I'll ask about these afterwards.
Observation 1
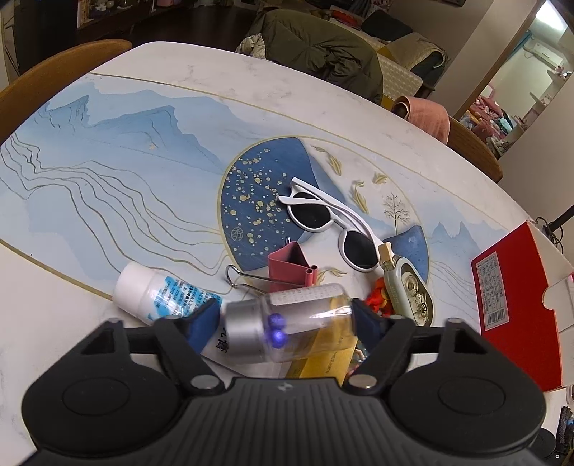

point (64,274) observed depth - 15.8 cm
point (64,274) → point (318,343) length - 19.5 cm
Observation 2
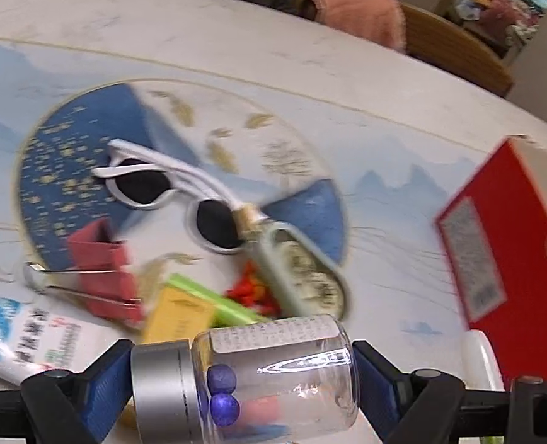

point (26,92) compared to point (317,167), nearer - point (26,92)
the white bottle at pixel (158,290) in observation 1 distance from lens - 15.1 cm
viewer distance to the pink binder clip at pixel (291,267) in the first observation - 17.0 cm
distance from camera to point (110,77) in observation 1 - 29.4 cm
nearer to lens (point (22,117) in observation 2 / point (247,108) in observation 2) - point (22,117) in observation 2
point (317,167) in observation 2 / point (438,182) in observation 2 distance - 14.4 cm
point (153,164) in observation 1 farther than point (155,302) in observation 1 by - 9.1 cm
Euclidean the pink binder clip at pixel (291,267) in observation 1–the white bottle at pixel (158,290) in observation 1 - 8.5 cm
